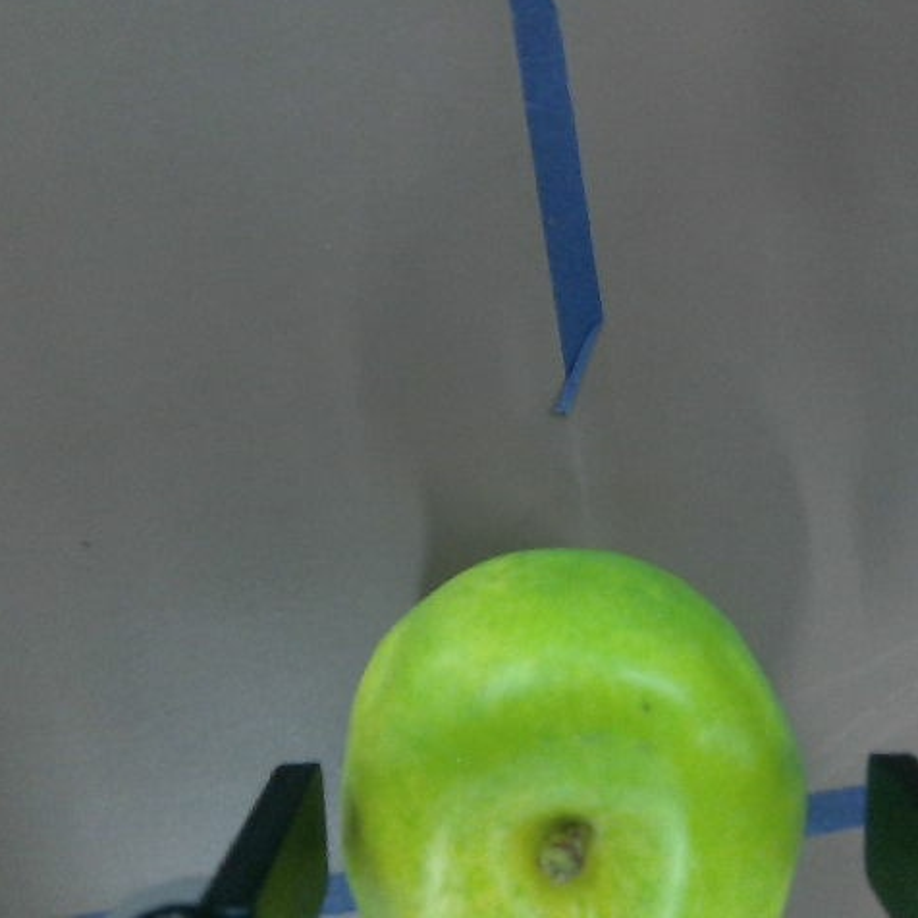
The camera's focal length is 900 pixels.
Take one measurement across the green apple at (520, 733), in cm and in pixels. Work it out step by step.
Real span ≈ 8.1 cm
Endpoints: (350, 733), (791, 733)
Span in the image = 791 − 350 = 441 px
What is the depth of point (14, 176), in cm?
18.6
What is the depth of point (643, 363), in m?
0.19
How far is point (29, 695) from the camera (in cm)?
19.5
